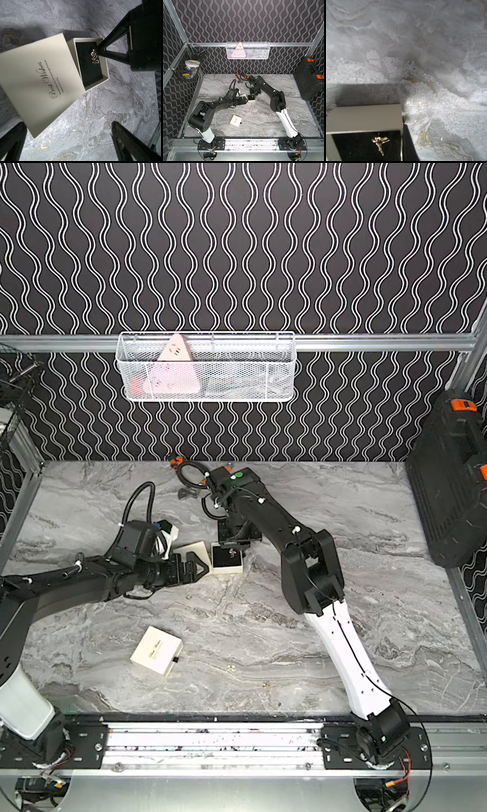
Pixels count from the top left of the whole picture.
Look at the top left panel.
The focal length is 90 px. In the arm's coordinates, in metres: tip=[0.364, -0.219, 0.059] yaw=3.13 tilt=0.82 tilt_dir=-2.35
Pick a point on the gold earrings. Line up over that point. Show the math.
Gold earrings: at (94, 58)
Spot straight below the gripper: (50, 115)
Error right in the picture ≈ 0.082 m
Error up in the picture ≈ 0.089 m
Picture right, in the arm's axes = (cos(yaw), sin(yaw)) = (cos(3.13), sin(3.13)) = (-1.000, 0.012)
Picture up, in the arm's axes = (-sin(yaw), cos(yaw)) = (-0.012, -1.000)
Move = error right × picture right + error up × picture up = 0.082 × (-1.000, 0.012) + 0.089 × (-0.012, -1.000) = (-0.083, -0.088) m
Target = tip + move = (0.364, -0.219) + (-0.083, -0.088) = (0.281, -0.307) m
Length of the move = √((-0.083)² + (-0.088)²) = 0.121 m
Lined up before the move (within 0.02 m)? 0.121 ≥ 0.02, so no
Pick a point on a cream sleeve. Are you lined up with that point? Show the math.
Cream sleeve: at (33, 83)
Spot straight below the gripper: (50, 115)
Error right in the picture ≈ -0.035 m
Error up in the picture ≈ 0.043 m
Picture right, in the arm's axes = (cos(yaw), sin(yaw)) = (cos(3.13), sin(3.13)) = (-1.000, 0.012)
Picture up, in the arm's axes = (-sin(yaw), cos(yaw)) = (-0.012, -1.000)
Move = error right × picture right + error up × picture up = -0.035 × (-1.000, 0.012) + 0.043 × (-0.012, -1.000) = (0.034, -0.043) m
Target = tip + move = (0.364, -0.219) + (0.034, -0.043) = (0.398, -0.262) m
Length of the move = √(0.034² + (-0.043)²) = 0.055 m
Lined up (within 0.02 m)? 0.055 ≥ 0.02, so no
